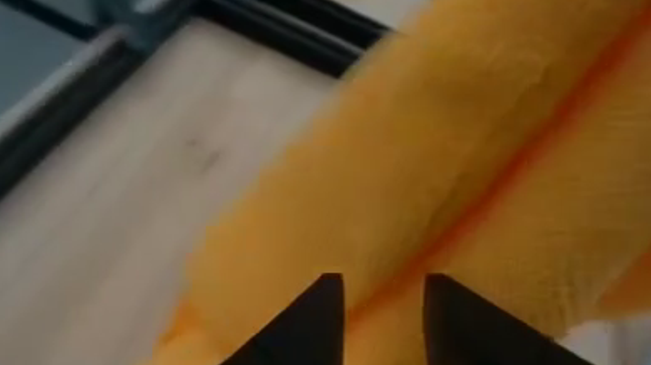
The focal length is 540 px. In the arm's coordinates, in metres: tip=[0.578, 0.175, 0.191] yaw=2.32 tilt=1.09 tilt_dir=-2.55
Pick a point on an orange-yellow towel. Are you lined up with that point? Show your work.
Orange-yellow towel: at (591, 148)
Going straight down, the gripper lands at: (366, 348)
Offset right in the image ~ 0.037 m
Offset up in the image ~ 0.030 m
Image right, in the arm's axes = (cos(yaw), sin(yaw)) = (cos(2.32), sin(2.32)) = (-0.681, 0.732)
Image up, in the arm's axes = (-sin(yaw), cos(yaw)) = (-0.732, -0.681)
Move = offset right * image right + offset up * image up = 0.037 * (-0.681, 0.732) + 0.030 * (-0.732, -0.681) = (-0.047, 0.007) m
New position = tip + move = (0.578, 0.175) + (-0.047, 0.007) = (0.531, 0.182) m
Distance to move = sqrt((-0.047)**2 + 0.007**2) = 0.048 m
Lined up (within 0.02 m)? 0.048 >= 0.02, so no
